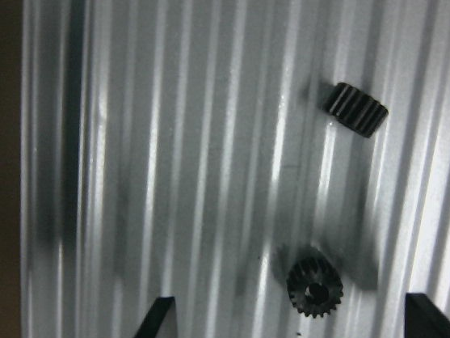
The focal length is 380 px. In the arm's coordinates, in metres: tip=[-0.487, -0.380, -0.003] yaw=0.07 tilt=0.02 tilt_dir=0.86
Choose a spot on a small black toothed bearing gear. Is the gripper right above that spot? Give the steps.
Small black toothed bearing gear: at (315, 285)
Where the gripper would land: (287, 303)
Error right in the image ≈ 0.010 m
Error up in the image ≈ 0.012 m
Image right, in the arm's axes = (cos(yaw), sin(yaw)) = (cos(0.07), sin(0.07)) = (0.998, 0.070)
Image up, in the arm's axes = (-sin(yaw), cos(yaw)) = (-0.070, 0.998)
Move = error right · image right + error up · image up = 0.010 · (0.998, 0.070) + 0.012 · (-0.070, 0.998) = (0.009, 0.013) m
Target = tip + move = (-0.487, -0.380) + (0.009, 0.013) = (-0.478, -0.367) m
Length of the move = √(0.009² + 0.013²) = 0.016 m
Lined up (within 0.02 m)? 0.016 < 0.02, so yes
